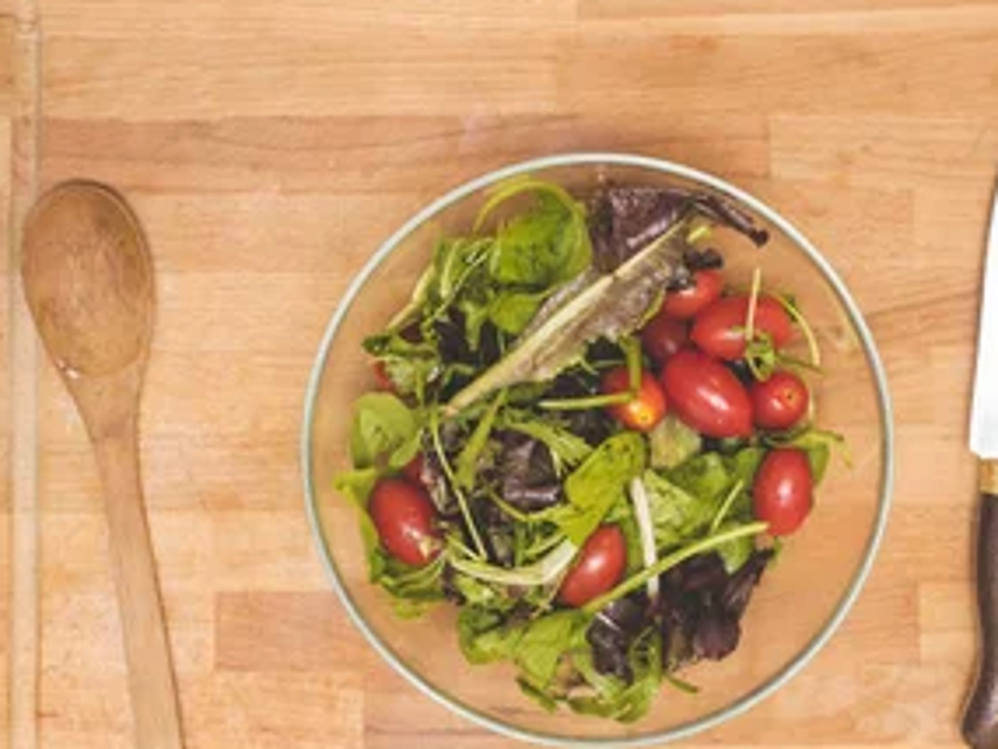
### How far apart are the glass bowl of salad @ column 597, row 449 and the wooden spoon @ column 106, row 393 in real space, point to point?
191 millimeters.

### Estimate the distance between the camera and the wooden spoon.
950 millimeters.

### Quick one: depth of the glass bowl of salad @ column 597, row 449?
880 millimeters.

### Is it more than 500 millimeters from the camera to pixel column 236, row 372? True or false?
True.

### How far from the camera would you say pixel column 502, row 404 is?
890 millimeters.

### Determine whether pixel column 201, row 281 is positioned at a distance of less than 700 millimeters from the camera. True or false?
False.

